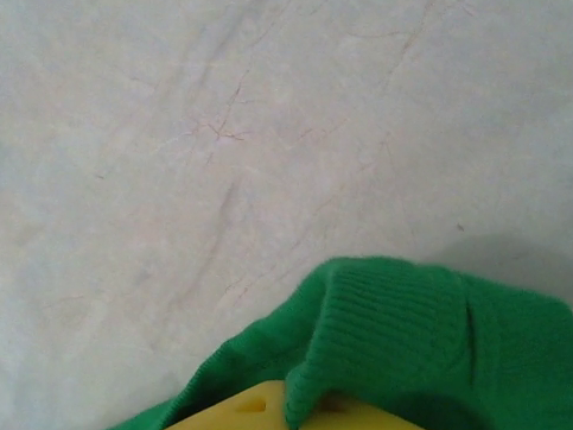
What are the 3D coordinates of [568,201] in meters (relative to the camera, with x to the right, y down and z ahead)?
(0.075, -0.004, 0.122)

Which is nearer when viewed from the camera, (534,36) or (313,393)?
(313,393)

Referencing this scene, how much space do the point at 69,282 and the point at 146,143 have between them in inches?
4.06

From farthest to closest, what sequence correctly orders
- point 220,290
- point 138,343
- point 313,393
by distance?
point 138,343
point 220,290
point 313,393

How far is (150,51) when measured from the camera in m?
0.221

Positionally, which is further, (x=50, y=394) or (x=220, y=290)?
(x=50, y=394)

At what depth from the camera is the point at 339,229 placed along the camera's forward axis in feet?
0.534

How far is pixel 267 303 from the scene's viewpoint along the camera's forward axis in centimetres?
18.2

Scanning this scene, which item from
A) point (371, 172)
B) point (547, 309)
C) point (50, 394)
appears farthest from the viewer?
point (50, 394)

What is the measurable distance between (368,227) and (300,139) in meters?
0.042

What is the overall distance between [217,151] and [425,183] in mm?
90

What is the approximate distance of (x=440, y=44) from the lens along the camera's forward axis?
0.142 meters

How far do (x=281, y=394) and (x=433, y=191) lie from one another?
86 millimetres

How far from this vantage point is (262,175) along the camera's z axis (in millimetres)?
182

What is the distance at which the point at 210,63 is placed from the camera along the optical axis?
198 mm

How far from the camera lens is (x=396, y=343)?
0.087 metres

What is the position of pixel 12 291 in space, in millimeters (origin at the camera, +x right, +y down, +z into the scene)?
(-184, 51, 308)

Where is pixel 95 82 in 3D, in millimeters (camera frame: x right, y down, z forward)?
(-101, -70, 248)

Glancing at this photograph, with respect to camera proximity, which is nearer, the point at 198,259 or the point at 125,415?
the point at 198,259

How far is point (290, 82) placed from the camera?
17.5 centimetres

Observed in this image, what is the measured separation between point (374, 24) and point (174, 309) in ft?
0.477

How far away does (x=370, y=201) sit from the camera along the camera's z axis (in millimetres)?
156

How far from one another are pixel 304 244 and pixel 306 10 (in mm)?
84
